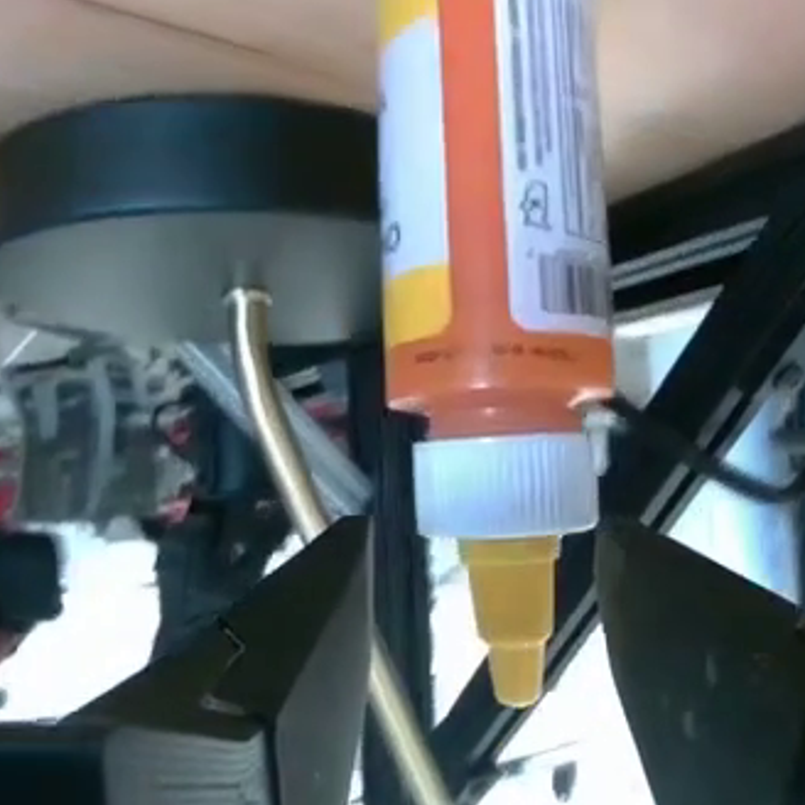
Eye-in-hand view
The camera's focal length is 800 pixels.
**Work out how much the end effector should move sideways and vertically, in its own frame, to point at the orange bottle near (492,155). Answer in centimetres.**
Left: 0.1 centimetres and up: 5.1 centimetres.

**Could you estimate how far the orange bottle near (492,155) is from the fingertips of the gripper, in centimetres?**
~5.8 centimetres.

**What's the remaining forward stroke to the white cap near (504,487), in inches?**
~0.3 inches.

